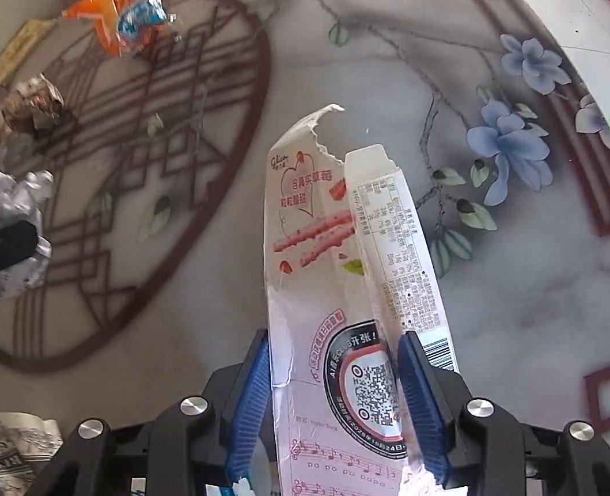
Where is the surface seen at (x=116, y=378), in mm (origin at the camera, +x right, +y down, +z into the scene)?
(-118, 79, 186)

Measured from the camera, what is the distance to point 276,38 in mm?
247

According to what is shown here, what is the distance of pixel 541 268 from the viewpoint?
0.506 ft

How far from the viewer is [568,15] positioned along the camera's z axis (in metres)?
1.11

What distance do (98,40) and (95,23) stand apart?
0.305 ft

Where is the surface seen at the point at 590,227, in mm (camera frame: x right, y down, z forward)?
(161, -13, 153)

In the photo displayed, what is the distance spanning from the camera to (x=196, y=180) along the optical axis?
0.709 feet

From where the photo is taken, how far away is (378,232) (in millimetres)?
132

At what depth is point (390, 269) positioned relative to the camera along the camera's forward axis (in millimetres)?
129

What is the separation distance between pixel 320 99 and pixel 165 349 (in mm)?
180

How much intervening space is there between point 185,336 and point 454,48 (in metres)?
0.26

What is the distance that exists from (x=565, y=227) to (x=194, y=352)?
21.6 centimetres

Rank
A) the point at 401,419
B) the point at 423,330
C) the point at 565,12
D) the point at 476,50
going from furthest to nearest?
the point at 565,12 > the point at 476,50 > the point at 423,330 > the point at 401,419

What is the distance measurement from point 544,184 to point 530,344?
9.2cm

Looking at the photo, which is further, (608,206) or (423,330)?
(608,206)

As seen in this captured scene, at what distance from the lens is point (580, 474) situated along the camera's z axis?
4.3 centimetres

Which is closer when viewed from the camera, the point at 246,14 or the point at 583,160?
the point at 583,160

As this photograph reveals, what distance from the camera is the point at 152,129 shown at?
0.24m

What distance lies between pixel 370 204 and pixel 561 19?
1.90m

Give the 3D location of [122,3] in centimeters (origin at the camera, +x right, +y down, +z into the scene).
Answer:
(-17.9, -23.0, 24.4)

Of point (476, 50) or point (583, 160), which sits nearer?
point (583, 160)

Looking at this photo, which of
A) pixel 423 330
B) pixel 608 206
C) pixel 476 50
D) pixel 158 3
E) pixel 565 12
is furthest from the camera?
pixel 565 12

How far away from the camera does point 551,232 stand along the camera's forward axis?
158 millimetres
